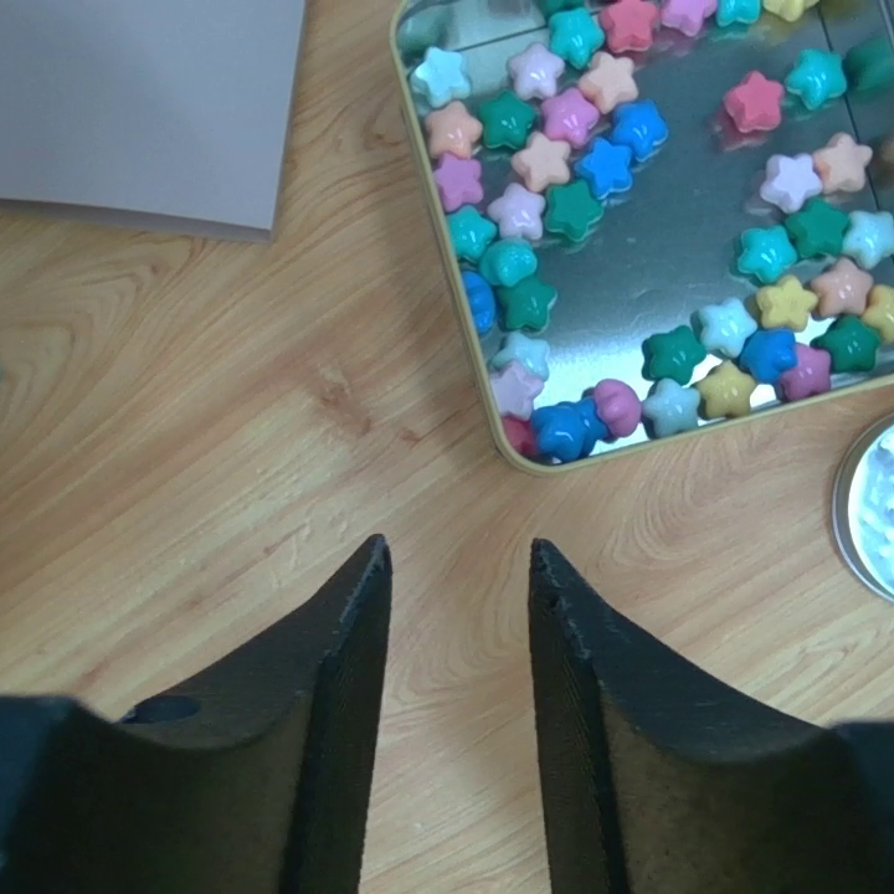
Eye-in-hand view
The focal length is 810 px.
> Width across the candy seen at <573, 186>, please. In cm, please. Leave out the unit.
2.4
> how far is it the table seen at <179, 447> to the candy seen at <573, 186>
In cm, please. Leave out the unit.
19.6
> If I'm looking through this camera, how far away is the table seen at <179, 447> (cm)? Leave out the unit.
34.2
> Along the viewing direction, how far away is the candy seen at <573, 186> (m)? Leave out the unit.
0.324
